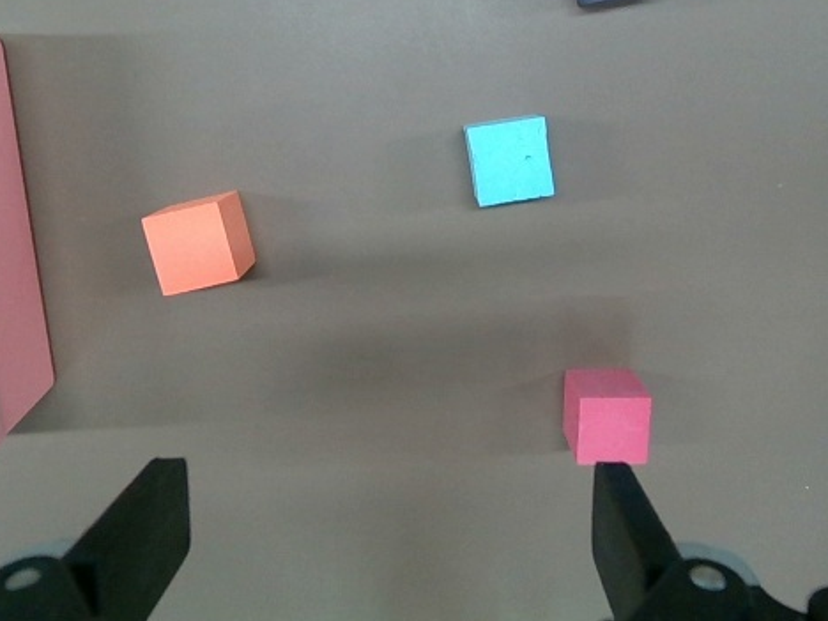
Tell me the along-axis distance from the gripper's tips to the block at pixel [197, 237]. About 35 centimeters along the axis.
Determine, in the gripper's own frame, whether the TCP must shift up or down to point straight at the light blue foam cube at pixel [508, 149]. Move the gripper up.
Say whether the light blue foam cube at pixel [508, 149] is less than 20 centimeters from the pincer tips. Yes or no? no
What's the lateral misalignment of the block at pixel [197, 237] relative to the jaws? 17 centimeters left or so.
